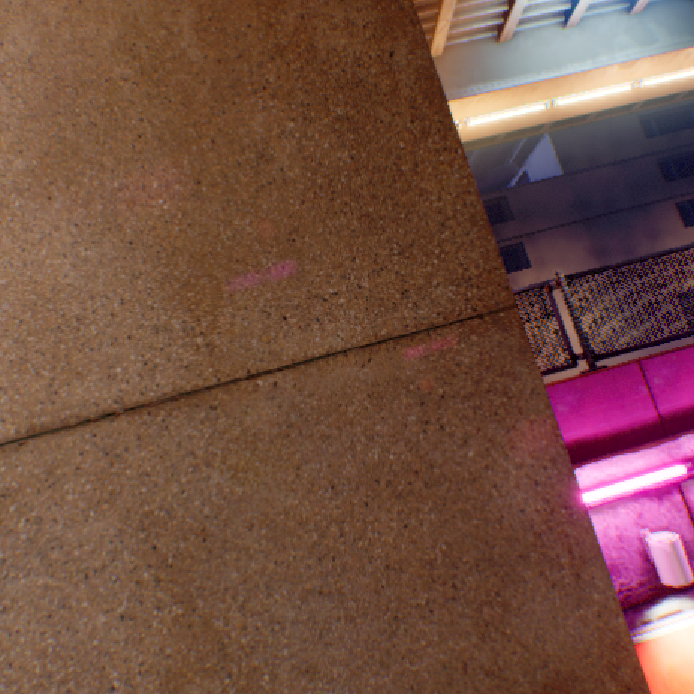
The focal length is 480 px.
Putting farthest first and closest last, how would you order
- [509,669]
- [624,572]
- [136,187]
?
1. [624,572]
2. [136,187]
3. [509,669]

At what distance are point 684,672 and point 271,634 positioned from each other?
226 inches

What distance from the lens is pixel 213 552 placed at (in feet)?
3.34

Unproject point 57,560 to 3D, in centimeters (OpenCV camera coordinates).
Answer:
(-59, 43, 101)

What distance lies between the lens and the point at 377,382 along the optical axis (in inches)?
42.1

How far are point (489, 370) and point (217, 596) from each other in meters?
0.74

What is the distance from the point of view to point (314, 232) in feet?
3.67

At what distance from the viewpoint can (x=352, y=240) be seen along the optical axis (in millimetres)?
1117

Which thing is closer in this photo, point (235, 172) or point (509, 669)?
point (509, 669)

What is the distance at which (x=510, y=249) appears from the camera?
28.3 m

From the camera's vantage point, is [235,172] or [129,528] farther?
[235,172]

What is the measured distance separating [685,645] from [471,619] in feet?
17.9

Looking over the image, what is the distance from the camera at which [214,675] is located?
987 millimetres

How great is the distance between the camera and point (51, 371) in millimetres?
1068

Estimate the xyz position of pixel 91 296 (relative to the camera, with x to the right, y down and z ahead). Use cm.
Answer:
(-58, -12, 109)

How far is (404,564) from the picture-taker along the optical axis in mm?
1019

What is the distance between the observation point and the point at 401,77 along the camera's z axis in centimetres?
118

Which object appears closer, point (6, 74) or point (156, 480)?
point (156, 480)

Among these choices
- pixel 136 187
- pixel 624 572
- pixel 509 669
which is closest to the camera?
pixel 509 669

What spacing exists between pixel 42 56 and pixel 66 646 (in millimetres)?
1352

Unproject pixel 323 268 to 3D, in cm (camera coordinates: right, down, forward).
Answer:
(-5, -19, 111)

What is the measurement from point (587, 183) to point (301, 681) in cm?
3228

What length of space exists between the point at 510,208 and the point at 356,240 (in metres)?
29.2
